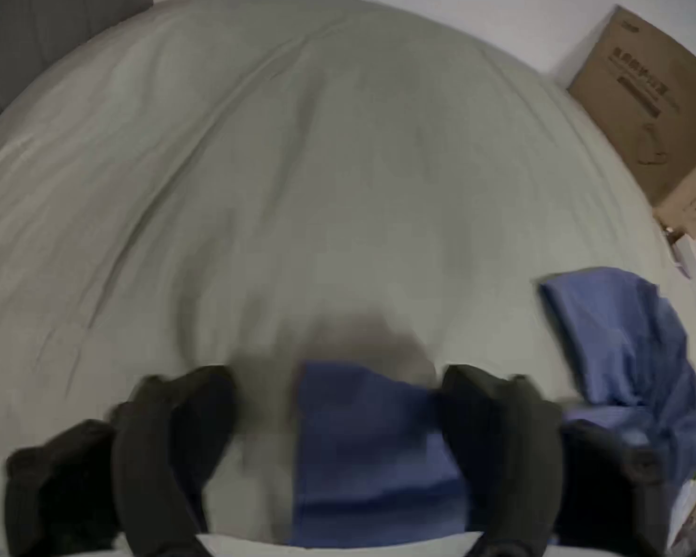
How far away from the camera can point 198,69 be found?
0.166 meters

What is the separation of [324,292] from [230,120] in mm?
132

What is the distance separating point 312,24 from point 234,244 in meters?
0.377

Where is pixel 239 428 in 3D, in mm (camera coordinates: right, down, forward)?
(-42, 61, 91)

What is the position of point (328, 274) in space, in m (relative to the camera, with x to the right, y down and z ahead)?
(-0.008, -0.002, 0.115)

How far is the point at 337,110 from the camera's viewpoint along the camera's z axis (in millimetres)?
168

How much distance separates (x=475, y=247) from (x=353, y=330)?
0.286 feet

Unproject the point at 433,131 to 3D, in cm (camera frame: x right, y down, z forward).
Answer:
(6.9, -11.4, 18.3)

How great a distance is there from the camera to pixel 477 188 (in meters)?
0.164

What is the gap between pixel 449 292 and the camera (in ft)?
0.410

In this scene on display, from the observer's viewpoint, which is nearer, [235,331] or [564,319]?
[235,331]

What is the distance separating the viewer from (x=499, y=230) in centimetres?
15.2

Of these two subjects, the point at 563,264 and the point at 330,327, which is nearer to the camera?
the point at 330,327

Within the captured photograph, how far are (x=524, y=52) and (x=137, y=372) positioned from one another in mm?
1146

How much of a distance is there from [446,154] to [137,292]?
0.676ft

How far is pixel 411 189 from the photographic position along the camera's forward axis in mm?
149

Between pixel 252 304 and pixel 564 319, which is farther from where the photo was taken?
pixel 564 319

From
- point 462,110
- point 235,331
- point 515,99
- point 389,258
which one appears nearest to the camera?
point 235,331

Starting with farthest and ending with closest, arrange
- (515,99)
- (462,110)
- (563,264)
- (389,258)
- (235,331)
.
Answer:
(515,99)
(462,110)
(563,264)
(389,258)
(235,331)

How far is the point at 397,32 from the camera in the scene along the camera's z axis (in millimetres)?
315

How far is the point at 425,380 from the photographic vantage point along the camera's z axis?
0.347 ft

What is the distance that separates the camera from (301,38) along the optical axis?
22.6 cm

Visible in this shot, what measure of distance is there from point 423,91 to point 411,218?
17.3cm
